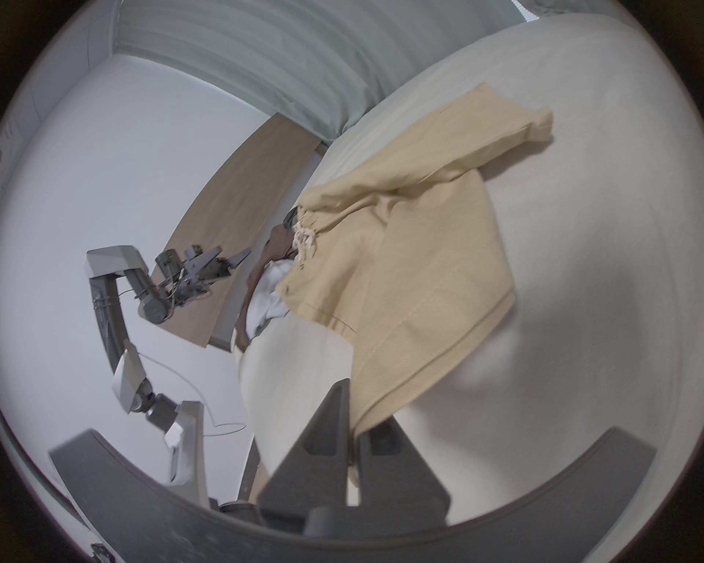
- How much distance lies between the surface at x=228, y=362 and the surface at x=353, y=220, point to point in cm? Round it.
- 98 centimeters
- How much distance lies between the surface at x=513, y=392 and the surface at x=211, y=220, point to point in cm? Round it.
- 114 centimeters
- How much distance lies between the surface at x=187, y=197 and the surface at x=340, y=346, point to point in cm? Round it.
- 116 centimeters
